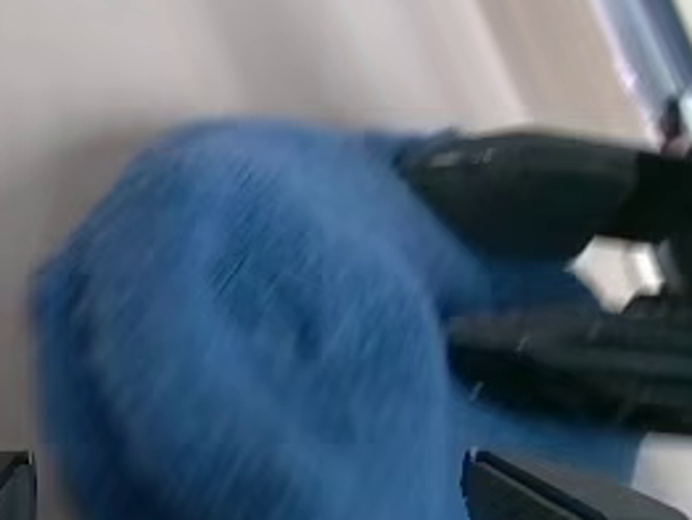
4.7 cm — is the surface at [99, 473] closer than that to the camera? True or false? false
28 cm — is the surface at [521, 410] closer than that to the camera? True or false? true
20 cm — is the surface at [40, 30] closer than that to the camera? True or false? true
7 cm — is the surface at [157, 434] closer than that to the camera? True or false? false
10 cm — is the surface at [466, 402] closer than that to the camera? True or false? false
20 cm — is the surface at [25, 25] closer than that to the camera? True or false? true
